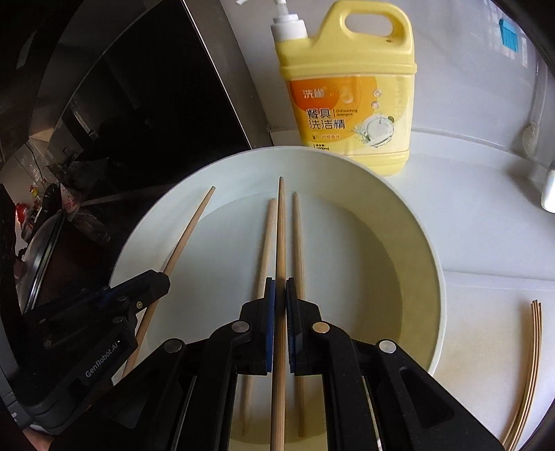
Can you measure the spot at pixel [411, 310] to the white round basin at [427, 243]?
(A) 29 millimeters (B) 92 millimeters (C) 162 millimeters (D) 52 millimeters

(D)

Depth of the spot at pixel [271, 179] from the viewer?
(A) 443 millimeters (B) 230 millimeters

(B)

Estimate the distance that separates the spot at pixel [415, 108] and the yellow dish-soap bottle at [350, 83].
(A) 87 millimeters (B) 389 millimeters (C) 144 millimeters (D) 236 millimeters

(C)

